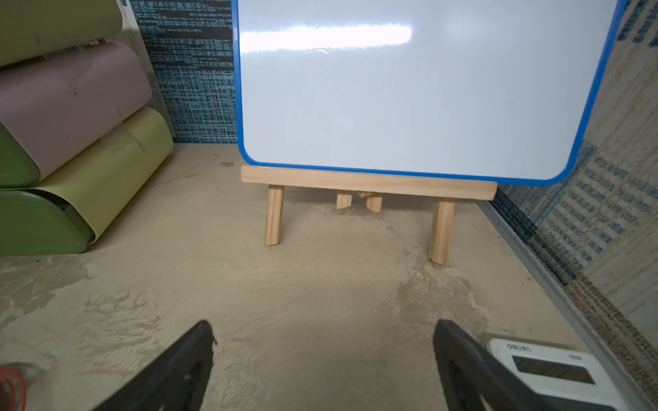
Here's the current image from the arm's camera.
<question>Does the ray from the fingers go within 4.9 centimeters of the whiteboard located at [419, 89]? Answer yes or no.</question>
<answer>No</answer>
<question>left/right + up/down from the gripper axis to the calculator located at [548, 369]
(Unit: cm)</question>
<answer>It's 16.5 centimeters to the right and 9.1 centimeters down.</answer>
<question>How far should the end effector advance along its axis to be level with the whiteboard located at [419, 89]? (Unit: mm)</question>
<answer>The whiteboard located at [419, 89] is 153 millimeters ahead.</answer>
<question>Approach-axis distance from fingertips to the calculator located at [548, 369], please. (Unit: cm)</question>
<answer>It's 4.0 centimeters.</answer>
